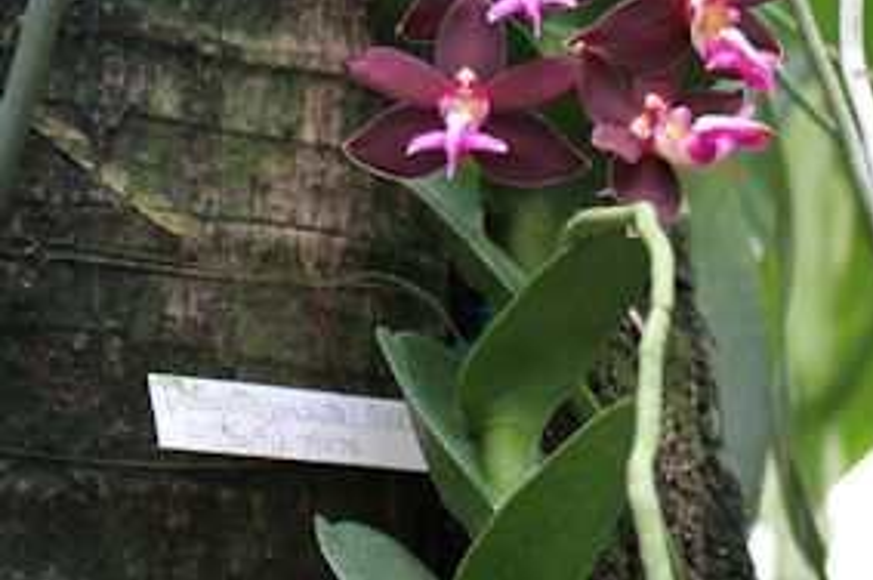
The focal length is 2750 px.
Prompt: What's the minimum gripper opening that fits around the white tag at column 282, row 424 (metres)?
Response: 0.017

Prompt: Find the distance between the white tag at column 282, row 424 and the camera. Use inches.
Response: 26.6

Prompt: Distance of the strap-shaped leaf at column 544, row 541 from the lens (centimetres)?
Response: 61.7

